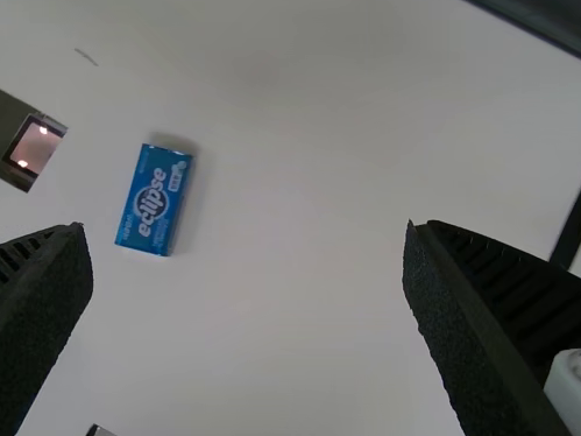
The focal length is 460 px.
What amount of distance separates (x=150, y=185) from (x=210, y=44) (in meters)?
0.127

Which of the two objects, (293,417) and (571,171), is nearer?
(293,417)

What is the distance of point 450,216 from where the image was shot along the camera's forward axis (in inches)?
14.44

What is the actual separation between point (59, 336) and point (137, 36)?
32.3cm

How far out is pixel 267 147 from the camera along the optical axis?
361 mm

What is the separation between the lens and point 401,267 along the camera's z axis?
0.360m

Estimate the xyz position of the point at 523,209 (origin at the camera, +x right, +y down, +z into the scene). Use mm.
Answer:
(188, -7, 372)

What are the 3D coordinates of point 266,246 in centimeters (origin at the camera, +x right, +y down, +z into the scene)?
(-1.9, 2.2, 35.4)

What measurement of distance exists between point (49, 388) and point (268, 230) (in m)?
0.199

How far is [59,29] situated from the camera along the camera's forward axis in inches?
14.05

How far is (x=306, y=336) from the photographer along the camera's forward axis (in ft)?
1.148

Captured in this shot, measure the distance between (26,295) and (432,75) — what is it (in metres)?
0.362

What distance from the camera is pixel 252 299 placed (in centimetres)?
35.0

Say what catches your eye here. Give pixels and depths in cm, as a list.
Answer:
- box (154, 199): 33.0 cm

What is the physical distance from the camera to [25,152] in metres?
0.347

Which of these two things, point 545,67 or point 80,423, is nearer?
point 80,423

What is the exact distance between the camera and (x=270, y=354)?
347mm

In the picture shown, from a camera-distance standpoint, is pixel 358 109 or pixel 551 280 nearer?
pixel 551 280
